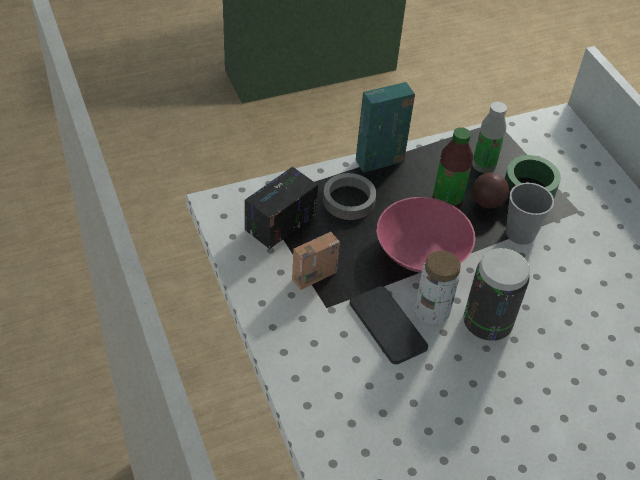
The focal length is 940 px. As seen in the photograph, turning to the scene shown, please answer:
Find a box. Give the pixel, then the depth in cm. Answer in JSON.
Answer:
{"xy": [280, 207], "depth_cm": 161.5}

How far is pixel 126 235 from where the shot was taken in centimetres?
102.7

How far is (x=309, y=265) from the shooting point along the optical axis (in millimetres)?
1563

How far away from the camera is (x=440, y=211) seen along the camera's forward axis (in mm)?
1695

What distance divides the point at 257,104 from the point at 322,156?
0.343 m

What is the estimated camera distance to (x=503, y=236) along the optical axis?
1.706 metres

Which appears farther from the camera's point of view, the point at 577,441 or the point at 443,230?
the point at 443,230

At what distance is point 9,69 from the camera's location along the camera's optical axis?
3381mm

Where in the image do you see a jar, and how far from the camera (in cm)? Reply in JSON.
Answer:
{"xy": [437, 287], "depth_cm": 148.7}

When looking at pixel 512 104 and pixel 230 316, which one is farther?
pixel 512 104

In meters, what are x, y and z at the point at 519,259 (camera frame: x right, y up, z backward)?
(0.315, -0.031, -1.475)

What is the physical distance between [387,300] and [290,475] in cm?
96.4

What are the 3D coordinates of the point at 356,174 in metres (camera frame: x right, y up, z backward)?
(0.069, 0.123, -1.758)

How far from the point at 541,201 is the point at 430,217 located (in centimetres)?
20.0

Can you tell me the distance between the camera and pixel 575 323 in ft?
5.195

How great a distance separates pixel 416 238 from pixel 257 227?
28.8 centimetres

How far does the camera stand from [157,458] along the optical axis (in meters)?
1.248

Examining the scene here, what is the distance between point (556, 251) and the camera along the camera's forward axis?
168.9cm

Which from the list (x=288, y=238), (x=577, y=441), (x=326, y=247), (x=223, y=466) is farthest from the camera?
(x=223, y=466)
